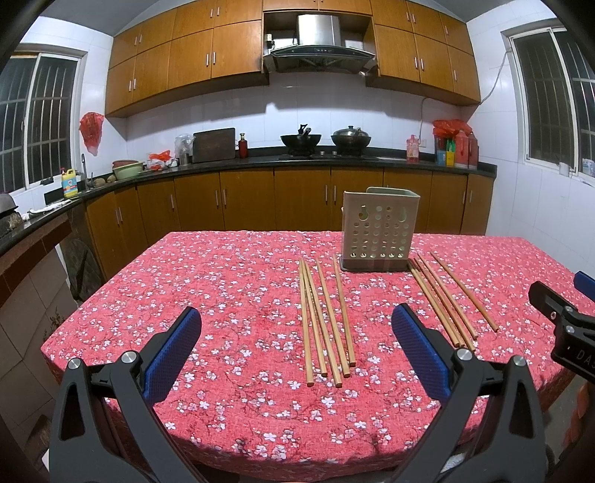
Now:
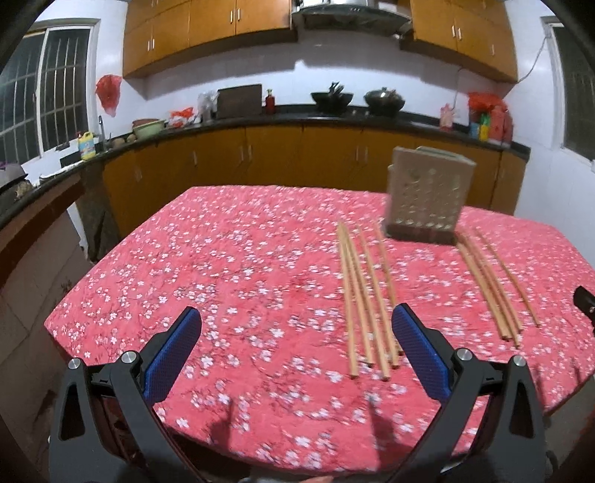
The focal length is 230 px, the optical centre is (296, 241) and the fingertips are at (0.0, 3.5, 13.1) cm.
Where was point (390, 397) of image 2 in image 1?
[343, 400]
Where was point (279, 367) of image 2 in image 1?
[248, 379]
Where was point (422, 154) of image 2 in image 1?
[370, 193]
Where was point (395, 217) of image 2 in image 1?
[349, 253]
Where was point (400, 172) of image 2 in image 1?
[351, 212]
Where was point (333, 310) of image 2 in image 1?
[293, 334]
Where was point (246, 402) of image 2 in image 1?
[222, 407]
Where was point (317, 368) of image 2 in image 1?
[279, 379]
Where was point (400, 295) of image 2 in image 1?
[353, 318]
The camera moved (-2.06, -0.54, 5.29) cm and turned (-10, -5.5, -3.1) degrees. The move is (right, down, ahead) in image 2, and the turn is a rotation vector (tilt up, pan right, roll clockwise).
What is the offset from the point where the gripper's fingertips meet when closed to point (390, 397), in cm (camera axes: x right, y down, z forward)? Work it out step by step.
In image 1: (343, 400)
Lens distortion: too large to triangulate
Depth by eye ≈ 14.3 cm
Right of the camera ≈ 7.6 cm
Down from the camera ≈ 12.7 cm
From the fingertips = (right, down, depth) − fingertips = (7.6, 12.7, 14.3) − (0.0, 3.5, 13.1) = (7.6, 9.2, 1.2) cm
Between the fingers? no
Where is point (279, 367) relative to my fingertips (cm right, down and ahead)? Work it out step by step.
In image 1: (248, 379)
Lens distortion: too large to triangulate
Depth by eye ≈ 17.5 cm
Right of the camera ≈ -1.5 cm
Down from the camera ≈ 10.8 cm
From the fingertips = (right, down, depth) − fingertips = (-1.5, 10.8, 17.5) − (0.0, 3.5, 13.1) = (-1.5, 7.3, 4.4) cm
Between the fingers? no
